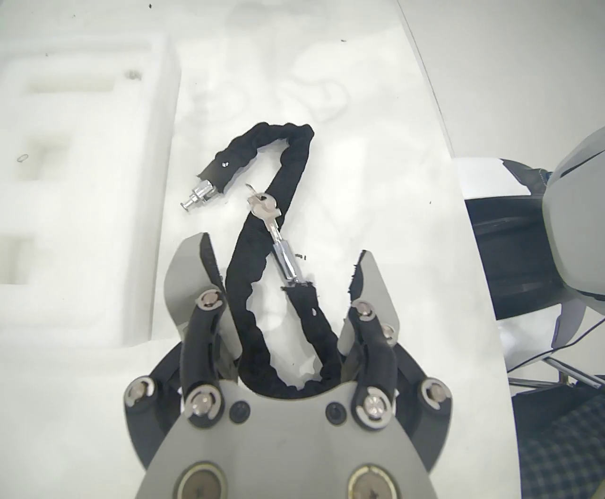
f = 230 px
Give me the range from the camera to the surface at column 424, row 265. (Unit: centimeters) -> Roughly 23.9 cm
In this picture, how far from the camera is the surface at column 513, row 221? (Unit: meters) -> Roughly 0.564 m
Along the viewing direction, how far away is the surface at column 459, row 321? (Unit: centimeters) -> Roughly 23.0 cm
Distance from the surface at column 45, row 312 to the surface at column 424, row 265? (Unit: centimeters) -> Roughly 34.0 cm
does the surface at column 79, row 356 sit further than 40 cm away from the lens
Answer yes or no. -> No
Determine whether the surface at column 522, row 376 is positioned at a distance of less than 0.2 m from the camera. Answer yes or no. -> No
